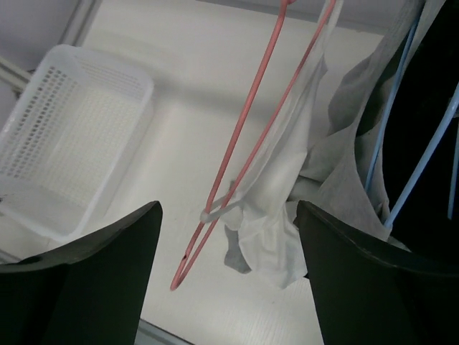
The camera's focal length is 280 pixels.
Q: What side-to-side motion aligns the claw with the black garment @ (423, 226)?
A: From here, 17.7 cm right.
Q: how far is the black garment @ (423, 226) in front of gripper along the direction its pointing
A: About 4.3 cm along the axis.
